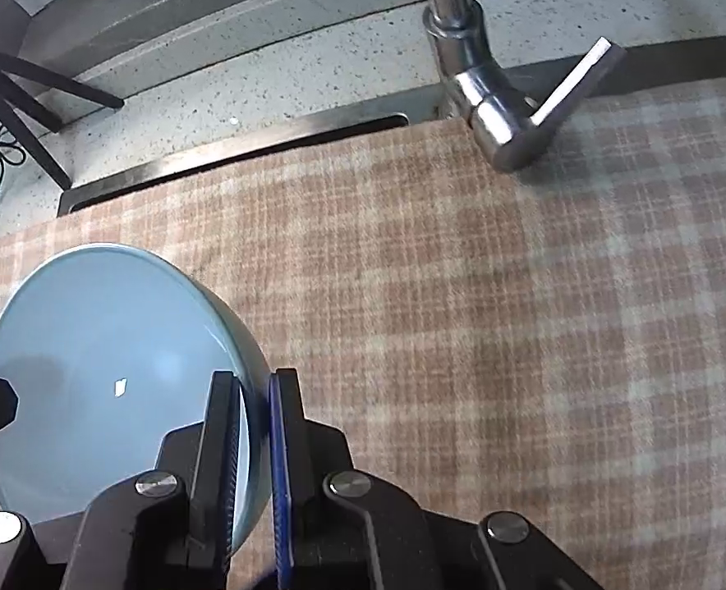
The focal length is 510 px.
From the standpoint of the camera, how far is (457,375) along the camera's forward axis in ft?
0.884

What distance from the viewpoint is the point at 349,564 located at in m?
0.070

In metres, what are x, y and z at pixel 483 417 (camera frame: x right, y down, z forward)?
(0.066, 0.065, 0.260)

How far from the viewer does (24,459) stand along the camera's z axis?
0.142 metres

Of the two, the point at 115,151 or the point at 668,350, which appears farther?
the point at 115,151

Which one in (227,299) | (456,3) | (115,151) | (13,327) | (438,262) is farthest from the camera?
(115,151)

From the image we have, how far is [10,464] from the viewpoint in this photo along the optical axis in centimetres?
13.9

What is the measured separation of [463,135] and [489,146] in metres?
0.040

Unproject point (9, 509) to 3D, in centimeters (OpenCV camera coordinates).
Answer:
(-11.5, 7.8, 13.1)

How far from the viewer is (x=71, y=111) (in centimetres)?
45.7

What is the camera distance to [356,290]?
298 millimetres

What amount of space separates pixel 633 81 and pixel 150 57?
16.26 inches

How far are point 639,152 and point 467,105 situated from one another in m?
0.113

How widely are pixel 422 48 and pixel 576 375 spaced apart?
0.893 ft

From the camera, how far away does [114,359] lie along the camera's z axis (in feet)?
0.494

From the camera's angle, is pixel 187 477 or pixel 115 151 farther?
pixel 115 151

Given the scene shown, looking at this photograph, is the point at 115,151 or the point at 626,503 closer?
the point at 626,503

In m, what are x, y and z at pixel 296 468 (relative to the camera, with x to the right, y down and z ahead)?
(-0.011, 0.031, 0.086)

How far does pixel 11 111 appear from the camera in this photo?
35.4 centimetres

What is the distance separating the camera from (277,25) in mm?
395

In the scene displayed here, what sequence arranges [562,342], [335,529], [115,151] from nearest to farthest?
[335,529] < [562,342] < [115,151]

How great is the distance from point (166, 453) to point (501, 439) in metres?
0.205

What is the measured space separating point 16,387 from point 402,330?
0.650 ft
